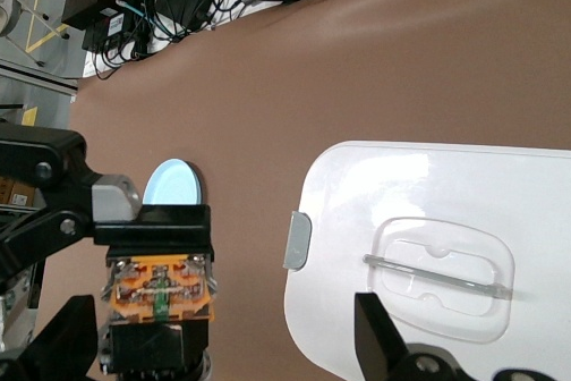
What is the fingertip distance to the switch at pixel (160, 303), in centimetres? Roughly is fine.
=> 3 cm
